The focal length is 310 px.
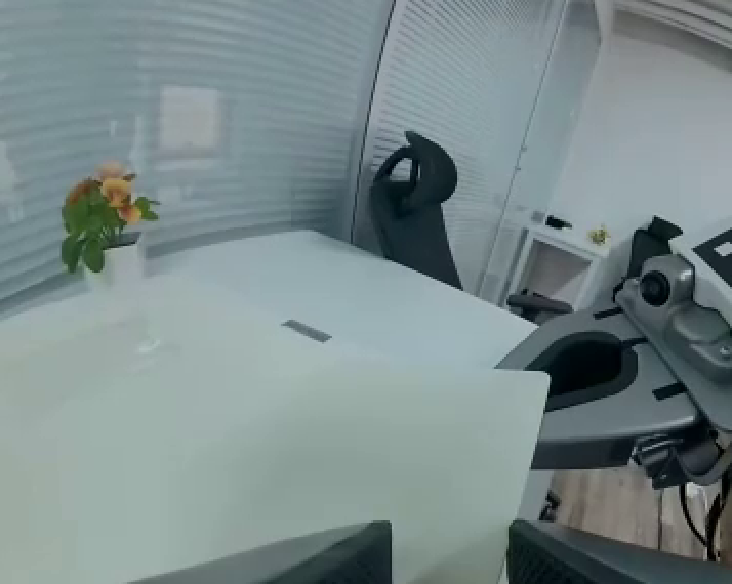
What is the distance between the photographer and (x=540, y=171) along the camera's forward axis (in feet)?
5.088

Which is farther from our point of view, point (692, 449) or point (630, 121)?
point (630, 121)

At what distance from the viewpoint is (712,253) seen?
0.083 m

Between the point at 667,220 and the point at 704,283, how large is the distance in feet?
7.325

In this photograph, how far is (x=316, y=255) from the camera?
555 millimetres

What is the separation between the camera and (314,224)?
73.9 cm

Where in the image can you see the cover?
(210,445)

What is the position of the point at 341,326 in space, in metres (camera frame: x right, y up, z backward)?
(-0.027, -0.036, -0.335)

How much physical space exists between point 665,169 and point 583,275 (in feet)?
2.991

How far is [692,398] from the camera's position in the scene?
0.068 meters

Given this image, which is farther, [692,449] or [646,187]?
[646,187]

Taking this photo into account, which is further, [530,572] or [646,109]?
[646,109]

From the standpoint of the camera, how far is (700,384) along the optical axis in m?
0.068

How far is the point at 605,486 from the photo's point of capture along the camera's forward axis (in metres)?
0.860

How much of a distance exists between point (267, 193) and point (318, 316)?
1.252 ft

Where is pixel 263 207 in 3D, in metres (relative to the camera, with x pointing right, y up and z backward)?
(-0.202, 0.167, -0.634)

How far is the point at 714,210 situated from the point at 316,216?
90.17 inches

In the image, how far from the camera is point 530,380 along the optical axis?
0.368 ft
